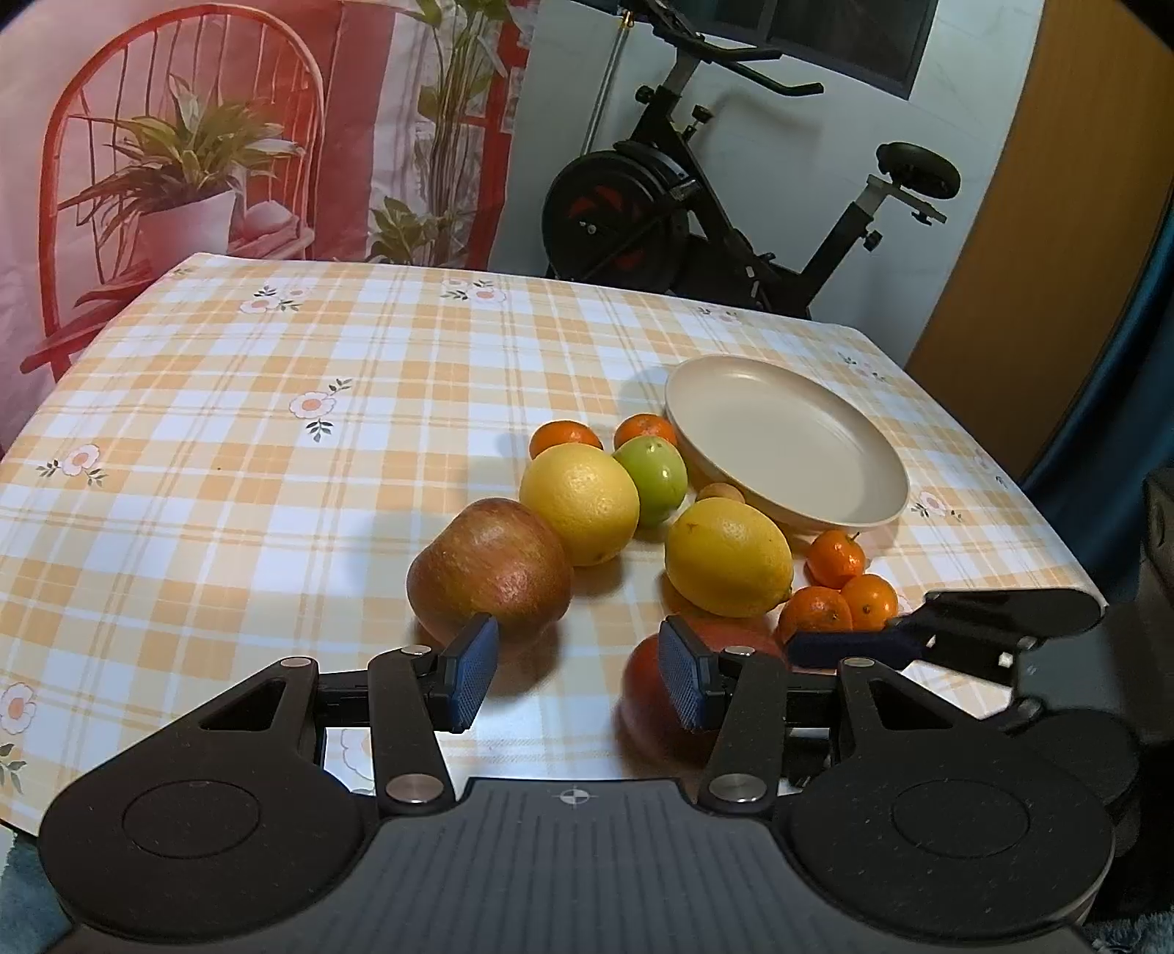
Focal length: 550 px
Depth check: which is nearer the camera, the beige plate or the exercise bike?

The beige plate

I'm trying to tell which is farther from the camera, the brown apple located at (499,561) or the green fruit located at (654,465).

The green fruit

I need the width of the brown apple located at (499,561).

0.061 m

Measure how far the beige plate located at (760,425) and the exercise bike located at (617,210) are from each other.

1.171 m

